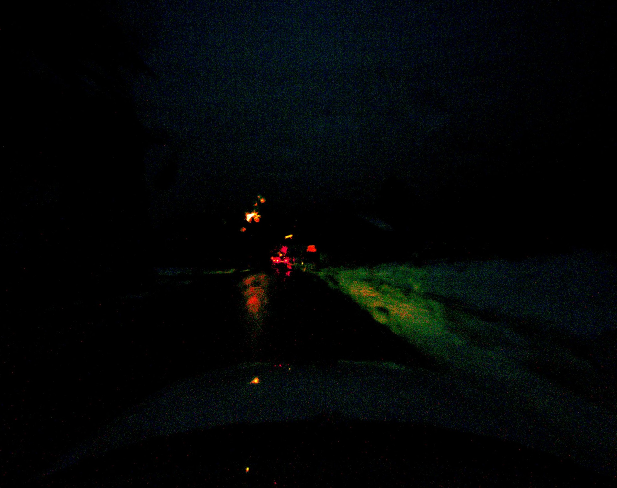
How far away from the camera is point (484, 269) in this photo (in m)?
15.1

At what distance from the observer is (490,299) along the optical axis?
736cm

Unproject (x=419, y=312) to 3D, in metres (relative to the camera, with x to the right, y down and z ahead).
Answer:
(2.65, 1.61, 6.34)

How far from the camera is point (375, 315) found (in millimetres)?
6791

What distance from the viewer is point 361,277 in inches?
701

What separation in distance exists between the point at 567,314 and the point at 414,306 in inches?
117

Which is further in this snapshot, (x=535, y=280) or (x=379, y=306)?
(x=535, y=280)

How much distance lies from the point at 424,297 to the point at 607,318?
364 centimetres

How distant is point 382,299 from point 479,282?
5125 millimetres

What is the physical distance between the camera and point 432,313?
6.07 metres

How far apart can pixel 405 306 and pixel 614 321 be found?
12.3 ft

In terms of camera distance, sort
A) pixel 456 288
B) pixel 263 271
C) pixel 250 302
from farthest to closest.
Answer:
pixel 263 271, pixel 456 288, pixel 250 302

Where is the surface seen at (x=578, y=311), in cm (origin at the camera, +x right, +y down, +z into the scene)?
(554, 136, 544)

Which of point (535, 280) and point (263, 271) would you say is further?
point (263, 271)

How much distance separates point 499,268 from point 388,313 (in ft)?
39.1

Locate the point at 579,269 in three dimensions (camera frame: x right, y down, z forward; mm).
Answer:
(12984, 1197, 12773)

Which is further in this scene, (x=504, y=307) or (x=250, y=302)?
(x=250, y=302)

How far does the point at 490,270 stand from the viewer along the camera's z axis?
48.3 ft

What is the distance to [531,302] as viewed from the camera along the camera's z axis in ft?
21.4

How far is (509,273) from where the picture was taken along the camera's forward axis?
13.5 meters

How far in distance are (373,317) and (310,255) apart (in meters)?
24.5

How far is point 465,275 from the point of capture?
13.9m

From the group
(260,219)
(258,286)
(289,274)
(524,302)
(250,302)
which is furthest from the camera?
(260,219)
